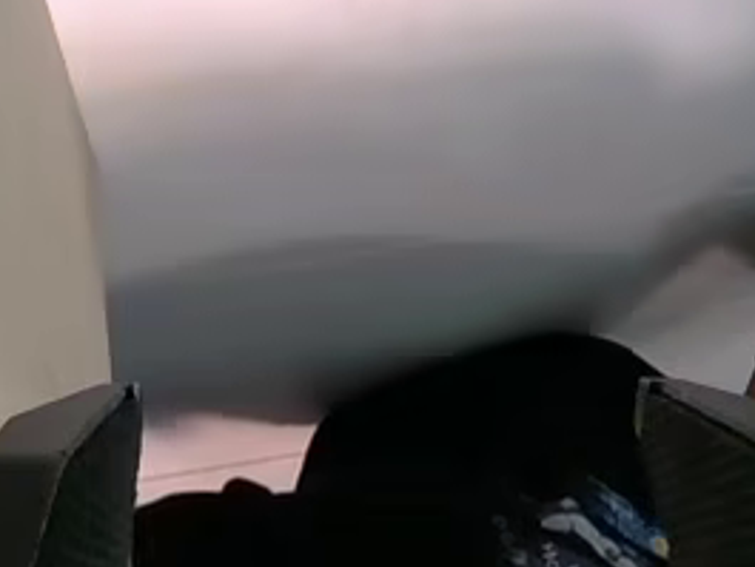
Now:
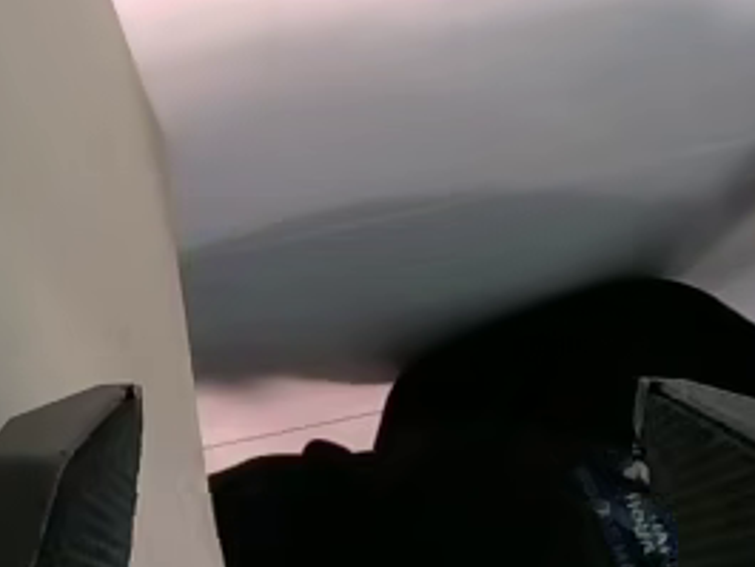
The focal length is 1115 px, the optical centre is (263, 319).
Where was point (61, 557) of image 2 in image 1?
on the gripper
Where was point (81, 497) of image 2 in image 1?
on the gripper
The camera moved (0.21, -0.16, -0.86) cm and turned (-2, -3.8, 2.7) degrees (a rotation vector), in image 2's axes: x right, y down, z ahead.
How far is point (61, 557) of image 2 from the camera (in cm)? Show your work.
In image 1: it moves with the camera, so can't triangulate
Estimated depth ≈ 7.5 cm
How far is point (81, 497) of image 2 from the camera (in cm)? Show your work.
In image 1: it moves with the camera, so can't triangulate
Estimated depth ≈ 8.1 cm
